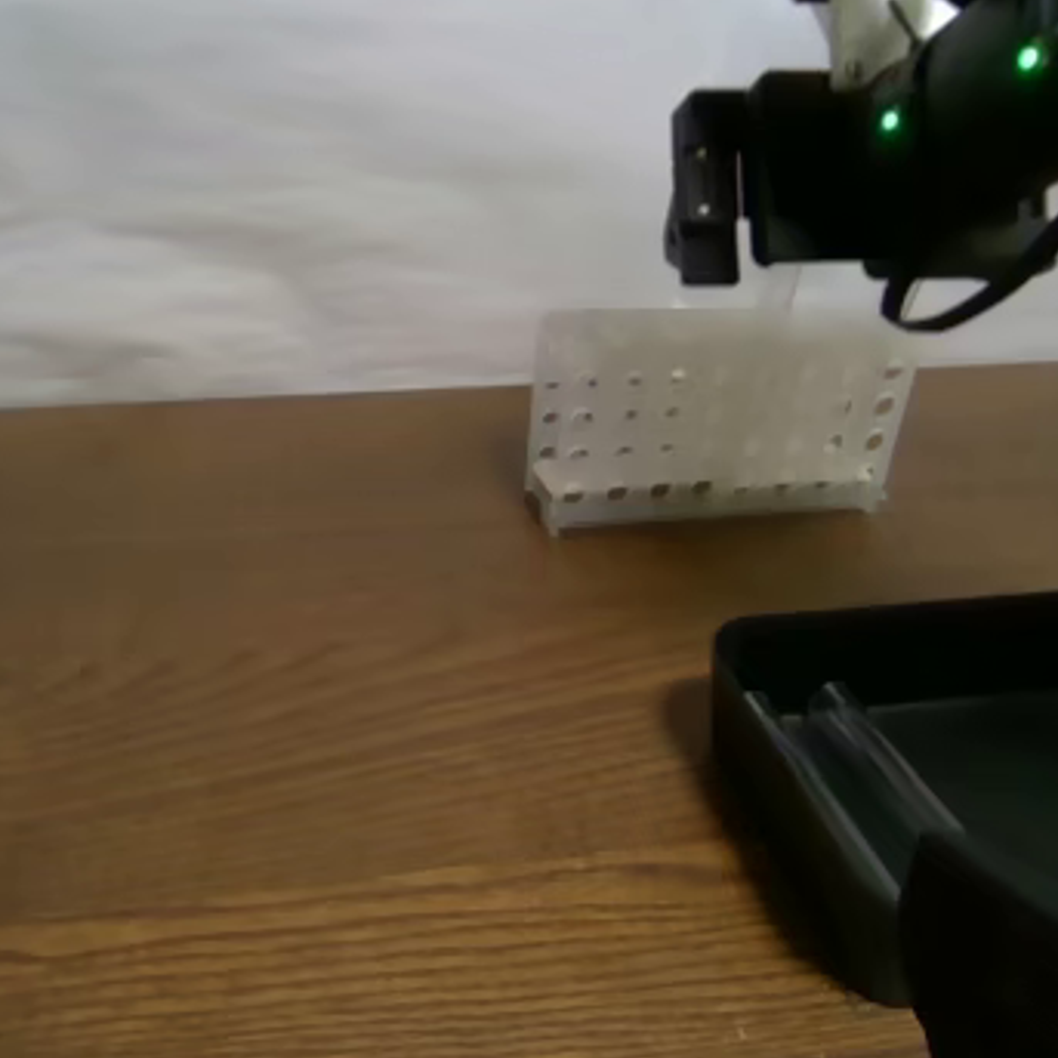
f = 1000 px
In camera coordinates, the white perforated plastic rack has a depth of 470 millimetres.
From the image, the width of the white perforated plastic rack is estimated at 102 millimetres.
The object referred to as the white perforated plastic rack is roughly 183 millimetres long.
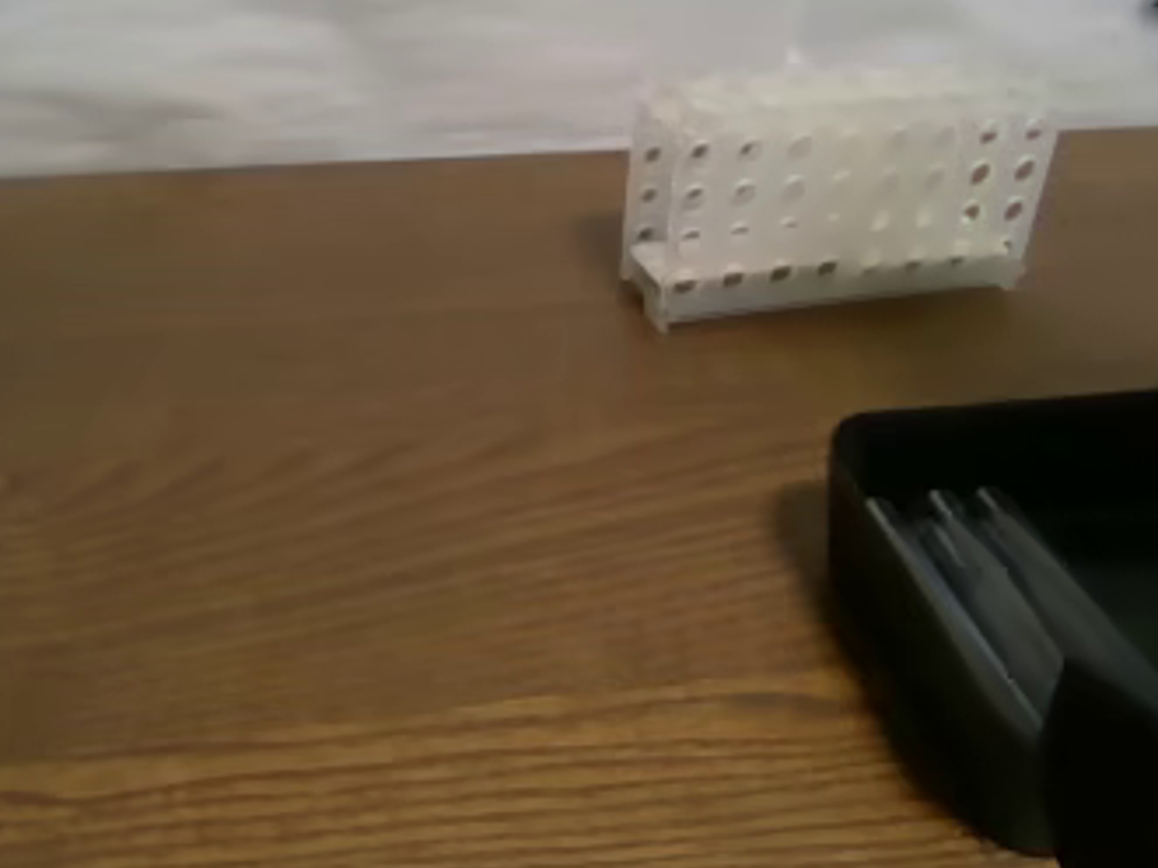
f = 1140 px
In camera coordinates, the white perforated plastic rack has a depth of 471 millimetres.
